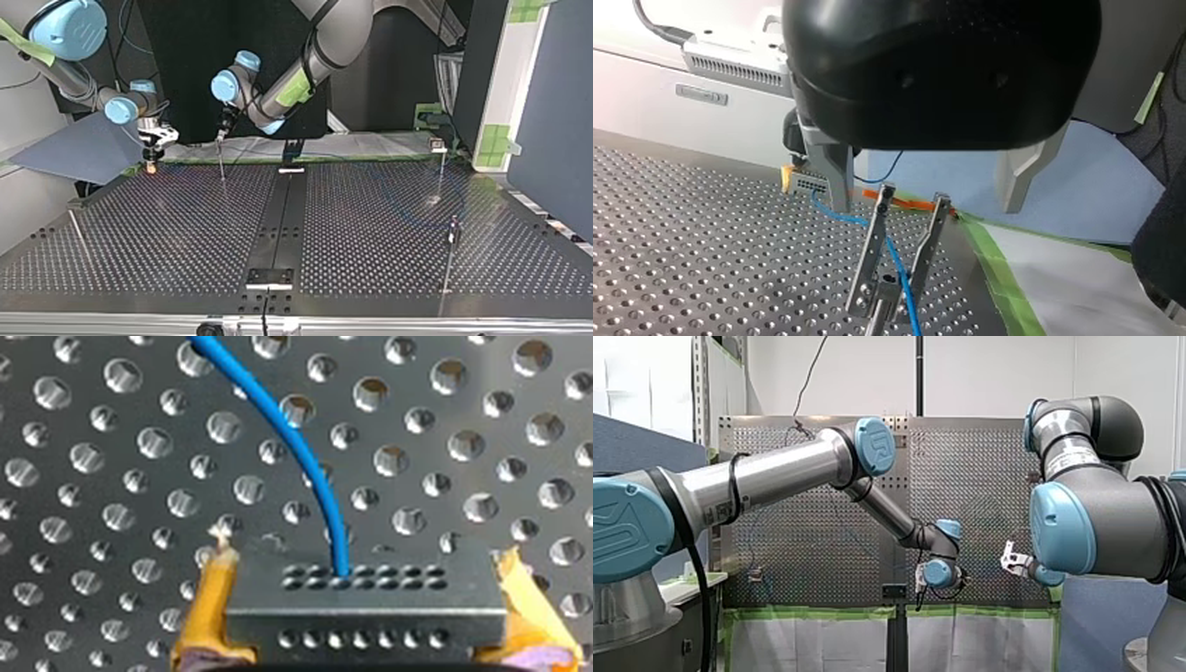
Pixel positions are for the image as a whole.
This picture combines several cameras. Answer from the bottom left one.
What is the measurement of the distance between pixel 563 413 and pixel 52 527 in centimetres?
14.9

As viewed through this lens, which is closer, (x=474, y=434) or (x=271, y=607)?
(x=271, y=607)

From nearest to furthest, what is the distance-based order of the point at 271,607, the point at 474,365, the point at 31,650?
the point at 271,607, the point at 474,365, the point at 31,650

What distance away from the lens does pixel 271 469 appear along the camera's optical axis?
8.23 inches

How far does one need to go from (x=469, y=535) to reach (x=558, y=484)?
0.092 feet

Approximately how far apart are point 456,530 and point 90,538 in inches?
4.20

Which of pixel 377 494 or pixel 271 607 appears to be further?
pixel 377 494

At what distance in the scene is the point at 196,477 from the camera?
0.700 ft

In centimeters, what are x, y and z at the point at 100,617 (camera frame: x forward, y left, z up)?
(24.8, 6.1, -3.5)

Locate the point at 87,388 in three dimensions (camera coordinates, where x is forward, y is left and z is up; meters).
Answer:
(0.202, 0.054, 0.030)

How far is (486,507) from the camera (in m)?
0.211

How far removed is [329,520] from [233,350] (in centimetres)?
7.6

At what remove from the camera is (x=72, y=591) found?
9.58 inches

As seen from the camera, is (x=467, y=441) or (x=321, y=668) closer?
(x=321, y=668)

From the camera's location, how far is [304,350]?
7.40 inches

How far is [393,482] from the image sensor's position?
206mm

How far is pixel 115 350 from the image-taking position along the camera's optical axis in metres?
0.195

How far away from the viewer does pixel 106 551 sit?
236mm

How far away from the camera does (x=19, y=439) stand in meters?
0.214

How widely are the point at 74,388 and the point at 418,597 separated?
0.391 ft

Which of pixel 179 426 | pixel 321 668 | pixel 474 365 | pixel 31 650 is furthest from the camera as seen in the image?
pixel 31 650

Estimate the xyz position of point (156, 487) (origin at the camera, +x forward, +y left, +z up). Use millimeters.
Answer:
(217, 39, 5)
